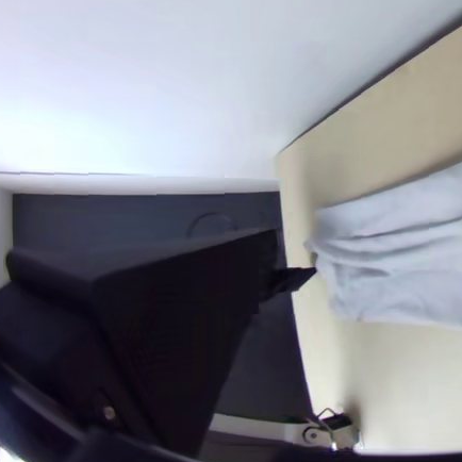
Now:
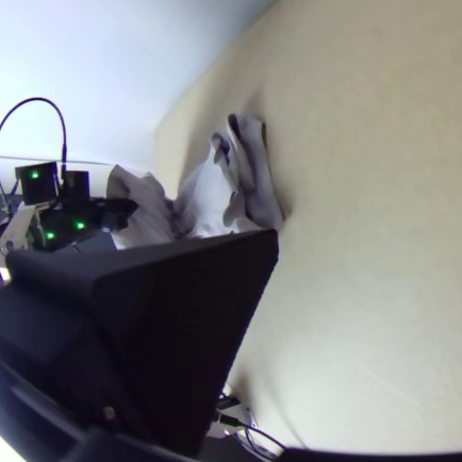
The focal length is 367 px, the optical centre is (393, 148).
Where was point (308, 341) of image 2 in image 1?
[425, 404]
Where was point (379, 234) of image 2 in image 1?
out of view
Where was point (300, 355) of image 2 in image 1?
[416, 410]
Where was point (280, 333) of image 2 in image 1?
[400, 388]
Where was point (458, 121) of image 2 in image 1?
out of view
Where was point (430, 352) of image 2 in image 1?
out of view
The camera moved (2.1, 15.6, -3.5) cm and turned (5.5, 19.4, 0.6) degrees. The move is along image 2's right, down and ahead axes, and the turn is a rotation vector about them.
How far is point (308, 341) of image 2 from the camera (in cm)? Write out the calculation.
Same point in image 1: (425, 404)
Lens distortion: too large to triangulate
Estimated depth ≈ 42.2 cm
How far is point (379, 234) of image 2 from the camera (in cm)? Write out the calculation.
Same point in image 1: out of view, so can't triangulate
Estimated depth ≈ 36.2 cm
